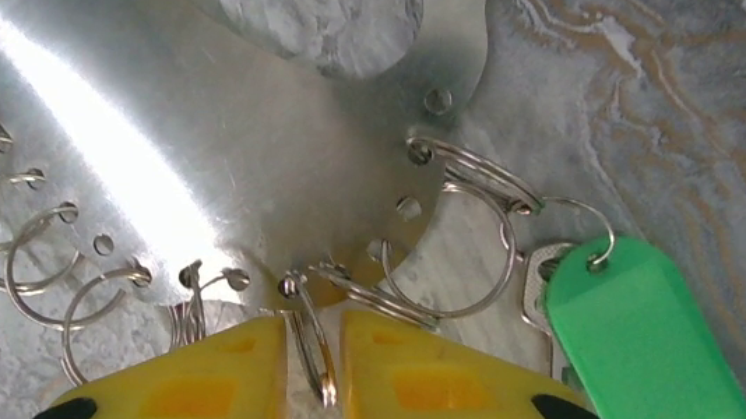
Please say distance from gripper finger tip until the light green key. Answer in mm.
53 millimetres.
